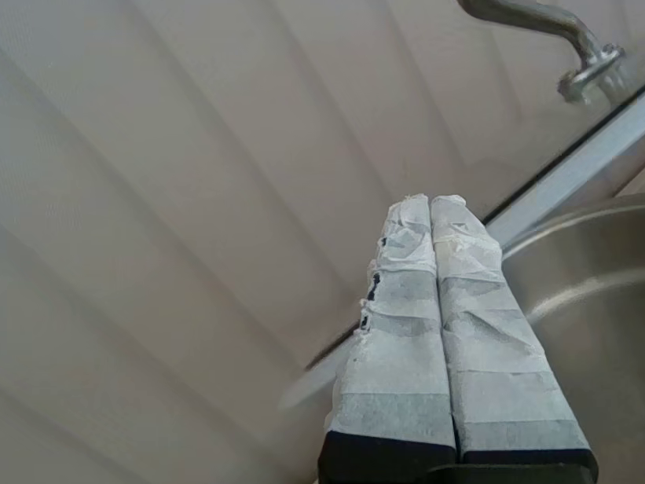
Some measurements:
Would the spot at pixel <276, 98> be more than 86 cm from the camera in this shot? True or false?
False.

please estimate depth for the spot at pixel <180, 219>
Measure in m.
Approximately 0.371 m.

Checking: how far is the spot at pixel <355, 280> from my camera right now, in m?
Approximately 0.462 m.

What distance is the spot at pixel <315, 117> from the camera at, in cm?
Approximately 38.6 cm.

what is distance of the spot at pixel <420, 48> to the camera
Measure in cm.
Approximately 40.1 cm.

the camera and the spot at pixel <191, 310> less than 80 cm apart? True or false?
True.

